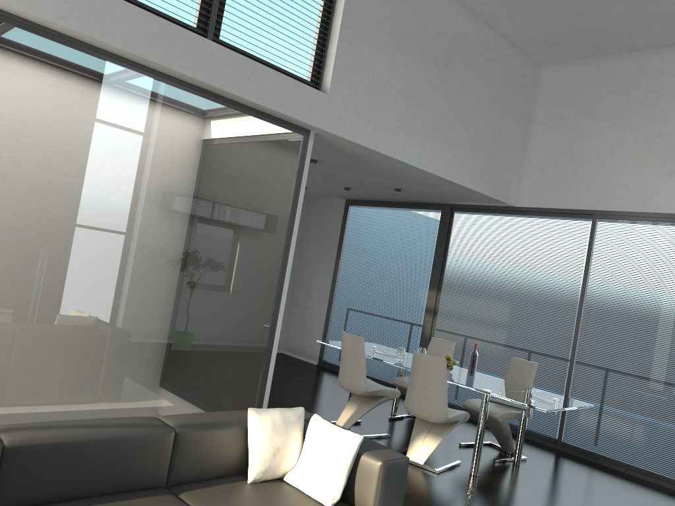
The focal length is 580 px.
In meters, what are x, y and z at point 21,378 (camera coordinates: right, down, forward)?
(-1.97, 0.78, 3.64)

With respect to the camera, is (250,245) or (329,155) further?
(329,155)

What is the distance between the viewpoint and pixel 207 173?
4.41 meters

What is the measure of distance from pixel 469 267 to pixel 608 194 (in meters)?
1.92

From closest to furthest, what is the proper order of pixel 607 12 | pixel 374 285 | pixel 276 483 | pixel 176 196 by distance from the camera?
1. pixel 276 483
2. pixel 176 196
3. pixel 607 12
4. pixel 374 285

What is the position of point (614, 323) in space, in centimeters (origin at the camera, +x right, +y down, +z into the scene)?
(296, 75, 625)

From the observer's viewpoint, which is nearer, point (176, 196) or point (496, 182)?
point (176, 196)

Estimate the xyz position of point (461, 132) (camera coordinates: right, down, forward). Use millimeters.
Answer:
(1349, -1306, 6345)

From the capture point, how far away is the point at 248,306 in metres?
4.80

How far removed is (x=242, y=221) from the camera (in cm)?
467

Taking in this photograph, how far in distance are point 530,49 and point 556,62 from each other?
1.56ft

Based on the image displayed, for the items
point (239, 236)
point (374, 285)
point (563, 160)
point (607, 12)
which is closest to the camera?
point (239, 236)

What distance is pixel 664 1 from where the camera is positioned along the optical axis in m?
5.40

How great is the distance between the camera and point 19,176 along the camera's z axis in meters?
3.52

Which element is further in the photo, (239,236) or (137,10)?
(239,236)

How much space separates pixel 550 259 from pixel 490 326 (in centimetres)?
111

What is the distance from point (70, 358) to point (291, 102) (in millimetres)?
2511

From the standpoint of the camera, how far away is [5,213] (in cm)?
349

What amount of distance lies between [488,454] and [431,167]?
2.94 metres

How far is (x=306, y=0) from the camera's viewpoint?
194 inches

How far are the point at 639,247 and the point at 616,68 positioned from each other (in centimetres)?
208

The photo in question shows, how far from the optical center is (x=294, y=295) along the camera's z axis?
393 inches

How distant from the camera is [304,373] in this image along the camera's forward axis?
8395 millimetres
